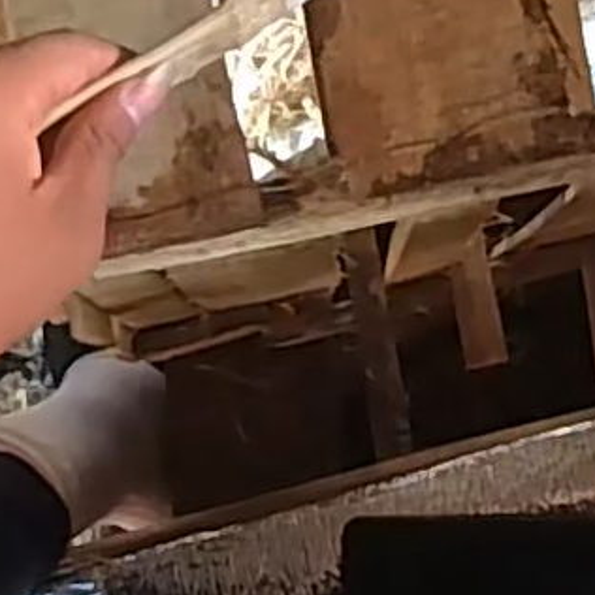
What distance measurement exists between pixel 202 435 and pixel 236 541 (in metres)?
0.156

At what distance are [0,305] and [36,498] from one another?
30.7 centimetres

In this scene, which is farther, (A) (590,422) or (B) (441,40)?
(A) (590,422)

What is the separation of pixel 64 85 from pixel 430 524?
326 millimetres

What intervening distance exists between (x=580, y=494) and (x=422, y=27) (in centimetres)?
26.4

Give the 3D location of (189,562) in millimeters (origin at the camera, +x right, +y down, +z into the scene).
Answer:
(-57, 139, 602)

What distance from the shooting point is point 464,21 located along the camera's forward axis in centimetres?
41.9

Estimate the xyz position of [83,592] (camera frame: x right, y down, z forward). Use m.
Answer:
(-0.114, 0.157, 0.614)

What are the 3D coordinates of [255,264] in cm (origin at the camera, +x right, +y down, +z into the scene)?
(-2.0, -1.6, 55.0)

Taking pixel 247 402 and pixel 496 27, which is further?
pixel 247 402

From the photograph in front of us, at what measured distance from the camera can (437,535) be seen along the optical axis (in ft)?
1.902

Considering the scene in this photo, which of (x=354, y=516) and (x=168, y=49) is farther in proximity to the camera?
(x=354, y=516)

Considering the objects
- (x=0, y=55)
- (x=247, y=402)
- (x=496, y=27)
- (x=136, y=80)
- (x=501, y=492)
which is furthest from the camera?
(x=247, y=402)

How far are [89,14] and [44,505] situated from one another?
11.54 inches

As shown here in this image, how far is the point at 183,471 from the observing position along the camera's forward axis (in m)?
0.751

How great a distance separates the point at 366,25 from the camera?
0.420m

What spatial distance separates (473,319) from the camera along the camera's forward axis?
69.0 centimetres

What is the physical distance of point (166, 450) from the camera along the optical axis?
0.755 meters

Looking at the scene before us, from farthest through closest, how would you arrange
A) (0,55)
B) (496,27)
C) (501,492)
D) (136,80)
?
1. (501,492)
2. (496,27)
3. (136,80)
4. (0,55)

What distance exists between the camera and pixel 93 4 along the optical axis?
430 mm

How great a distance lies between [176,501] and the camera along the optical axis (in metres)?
0.750

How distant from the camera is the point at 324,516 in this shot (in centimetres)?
59.1

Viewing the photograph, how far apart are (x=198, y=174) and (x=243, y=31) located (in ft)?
0.200
